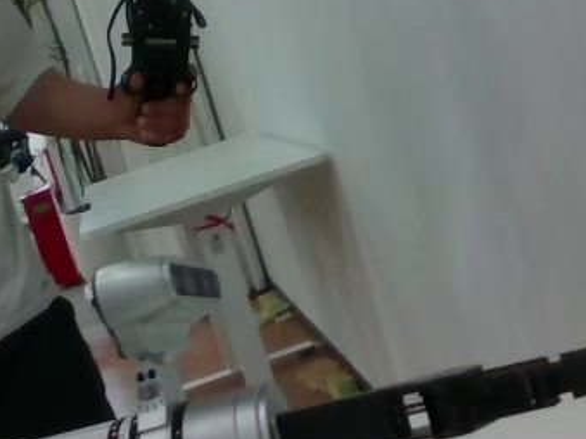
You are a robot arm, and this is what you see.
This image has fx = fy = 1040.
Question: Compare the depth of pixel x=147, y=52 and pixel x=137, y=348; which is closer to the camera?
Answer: pixel x=137, y=348

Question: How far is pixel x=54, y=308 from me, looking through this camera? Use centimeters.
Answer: around 112 cm

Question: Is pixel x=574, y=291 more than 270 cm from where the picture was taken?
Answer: no

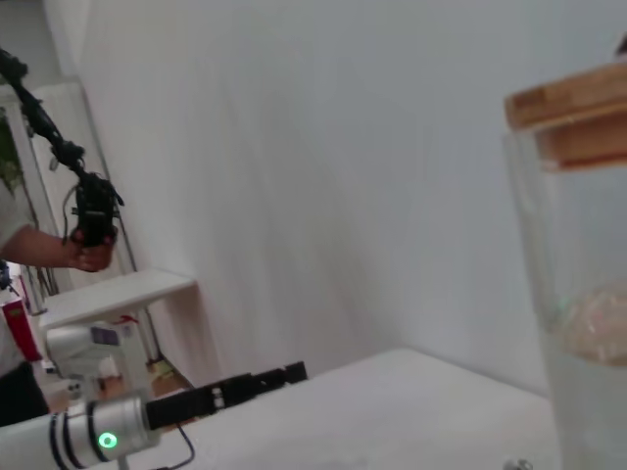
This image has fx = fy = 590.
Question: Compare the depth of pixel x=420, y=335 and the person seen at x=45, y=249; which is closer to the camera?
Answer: pixel x=420, y=335

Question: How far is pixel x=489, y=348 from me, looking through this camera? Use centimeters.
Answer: around 78 cm

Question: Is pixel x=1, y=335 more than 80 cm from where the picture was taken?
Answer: yes

